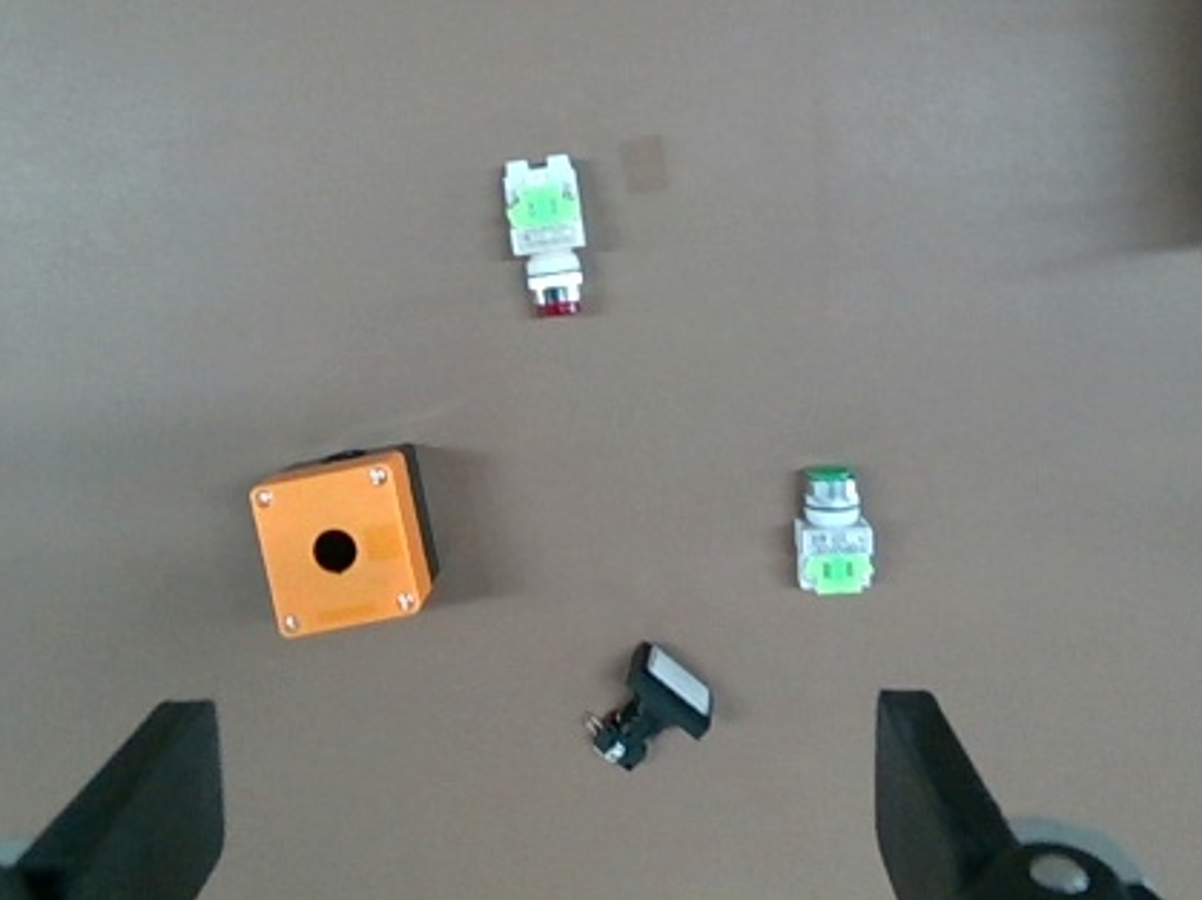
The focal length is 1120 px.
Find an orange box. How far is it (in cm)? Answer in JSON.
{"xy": [345, 531], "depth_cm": 55.1}
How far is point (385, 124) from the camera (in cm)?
59.8
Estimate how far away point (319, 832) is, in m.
0.615
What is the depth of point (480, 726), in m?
0.613
